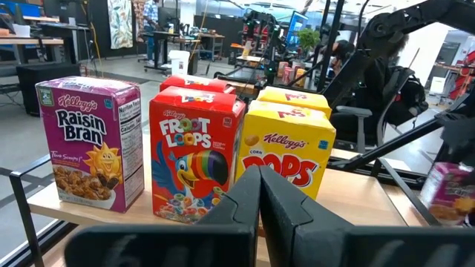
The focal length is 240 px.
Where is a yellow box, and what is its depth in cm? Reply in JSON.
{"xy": [289, 144], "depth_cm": 19.6}
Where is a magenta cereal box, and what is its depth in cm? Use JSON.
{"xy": [90, 106], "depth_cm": 20.0}
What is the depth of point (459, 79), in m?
4.54
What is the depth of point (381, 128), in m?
1.72
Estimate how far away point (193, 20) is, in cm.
490.7
